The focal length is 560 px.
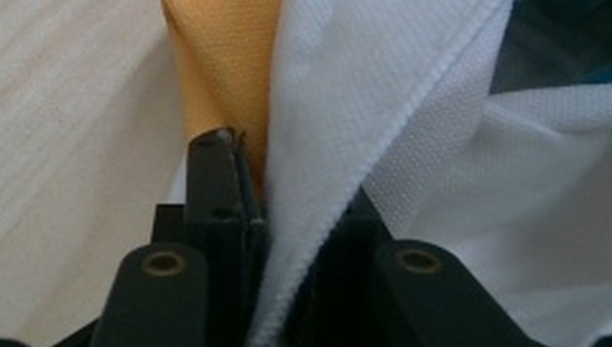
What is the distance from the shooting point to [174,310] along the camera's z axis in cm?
6.1

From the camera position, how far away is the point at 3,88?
4.67 inches

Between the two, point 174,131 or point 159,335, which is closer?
point 159,335

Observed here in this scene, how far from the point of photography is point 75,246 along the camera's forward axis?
121mm

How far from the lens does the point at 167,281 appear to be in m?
0.065

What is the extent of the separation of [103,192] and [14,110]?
2.8 centimetres

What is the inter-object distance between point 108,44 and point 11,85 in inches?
1.00

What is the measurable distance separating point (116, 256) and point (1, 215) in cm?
2.7

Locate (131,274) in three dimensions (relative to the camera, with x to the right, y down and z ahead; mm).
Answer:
(-21, 12, 65)

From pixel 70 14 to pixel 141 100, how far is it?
28 millimetres

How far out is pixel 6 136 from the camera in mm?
117

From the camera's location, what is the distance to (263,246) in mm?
80

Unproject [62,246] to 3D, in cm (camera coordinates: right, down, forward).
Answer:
(-5.5, 1.7, 12.0)

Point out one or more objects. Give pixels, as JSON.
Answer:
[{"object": "white hem", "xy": [335, 164]}]

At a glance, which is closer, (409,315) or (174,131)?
(409,315)

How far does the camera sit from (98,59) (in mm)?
129

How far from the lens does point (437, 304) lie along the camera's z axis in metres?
0.065
